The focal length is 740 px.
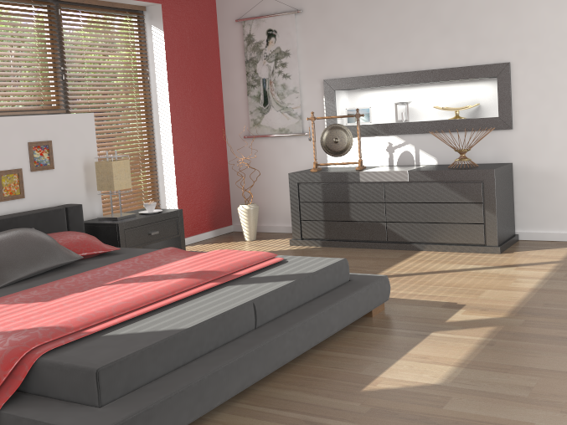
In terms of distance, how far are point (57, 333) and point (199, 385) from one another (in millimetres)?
566

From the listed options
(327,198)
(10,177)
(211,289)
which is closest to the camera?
(211,289)

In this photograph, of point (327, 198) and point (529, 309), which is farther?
point (327, 198)

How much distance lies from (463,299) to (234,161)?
11.2ft

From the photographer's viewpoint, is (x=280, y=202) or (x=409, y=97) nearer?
(x=409, y=97)

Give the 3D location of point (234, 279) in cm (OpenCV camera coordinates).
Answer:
(-24, 33, 361)

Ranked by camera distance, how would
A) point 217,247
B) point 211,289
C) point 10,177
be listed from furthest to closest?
1. point 217,247
2. point 10,177
3. point 211,289

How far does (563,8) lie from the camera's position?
5387mm

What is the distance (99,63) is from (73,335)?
3.61 meters

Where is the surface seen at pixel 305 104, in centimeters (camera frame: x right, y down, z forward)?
(19, -97, 660)

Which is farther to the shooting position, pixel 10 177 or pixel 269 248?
pixel 269 248

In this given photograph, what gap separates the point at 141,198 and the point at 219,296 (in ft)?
10.6

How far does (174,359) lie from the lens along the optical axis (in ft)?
8.99

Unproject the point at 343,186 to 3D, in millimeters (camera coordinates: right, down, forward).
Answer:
(478, -204, 5895)

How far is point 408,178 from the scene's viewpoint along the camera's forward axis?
5.60 metres

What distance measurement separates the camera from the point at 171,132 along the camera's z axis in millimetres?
6409

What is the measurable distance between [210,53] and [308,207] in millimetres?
1862

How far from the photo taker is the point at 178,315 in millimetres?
3014

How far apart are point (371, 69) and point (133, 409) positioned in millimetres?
4426

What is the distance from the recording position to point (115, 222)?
5.14 meters

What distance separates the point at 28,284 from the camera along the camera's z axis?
12.5 feet

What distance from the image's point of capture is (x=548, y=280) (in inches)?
176

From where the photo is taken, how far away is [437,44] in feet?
19.4
